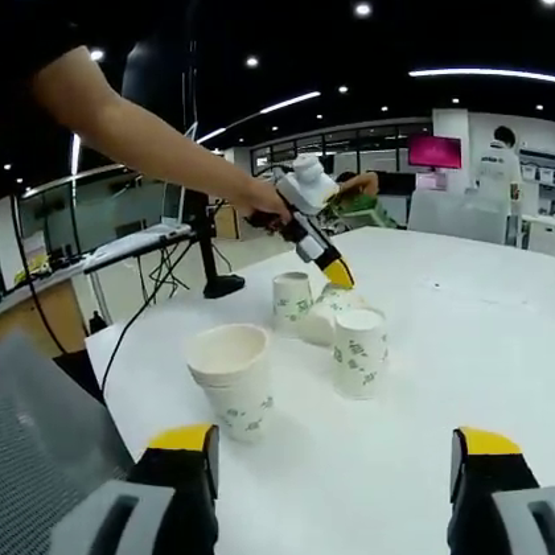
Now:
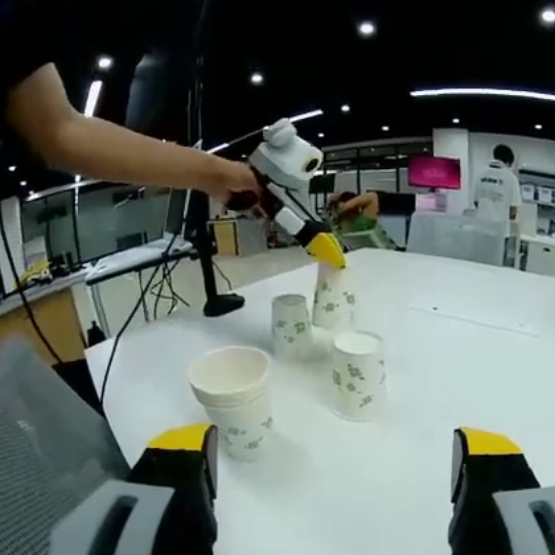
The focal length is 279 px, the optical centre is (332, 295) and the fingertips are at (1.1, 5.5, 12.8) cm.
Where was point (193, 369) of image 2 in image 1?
[191, 349]
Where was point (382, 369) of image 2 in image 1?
[385, 345]
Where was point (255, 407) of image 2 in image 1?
[255, 387]
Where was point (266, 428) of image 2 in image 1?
[266, 408]
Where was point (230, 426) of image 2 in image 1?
[229, 407]
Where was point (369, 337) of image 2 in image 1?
[371, 313]
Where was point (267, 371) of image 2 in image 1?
[267, 349]
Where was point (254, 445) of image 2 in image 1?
[254, 427]
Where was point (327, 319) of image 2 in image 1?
[328, 296]
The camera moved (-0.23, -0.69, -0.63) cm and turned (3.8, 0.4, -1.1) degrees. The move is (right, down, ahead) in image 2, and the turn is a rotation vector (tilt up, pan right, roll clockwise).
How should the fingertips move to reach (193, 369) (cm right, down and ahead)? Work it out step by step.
Match in image 1: (191, 349)
Lens distortion: too large to triangulate
Depth: about 21.9 cm
Right of the camera: about -12.3 cm
Down from the camera: about 6.5 cm
From the fingertips = (right, down, depth) - fingertips = (-12.3, 6.5, 21.9) - (1.1, 5.5, 12.8) = (-13.4, 1.0, 9.1) cm
Between the fingers? no
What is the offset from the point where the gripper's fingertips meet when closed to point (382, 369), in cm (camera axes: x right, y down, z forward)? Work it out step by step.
Match in image 1: (385, 345)
Lens distortion: small
Corrected for the turn = (385, 345) rotated by (-3.8, -0.4, 1.1) degrees = (383, 365)
Parallax in y = 365 - 369 = -4 px, too small to triangulate
Depth: about 29.1 cm
Right of the camera: about 5.4 cm
Down from the camera: about 8.0 cm
From the fingertips = (right, down, depth) - fingertips = (5.4, 8.0, 29.1) - (1.1, 5.5, 12.8) = (4.3, 2.5, 16.3) cm
Between the fingers? no
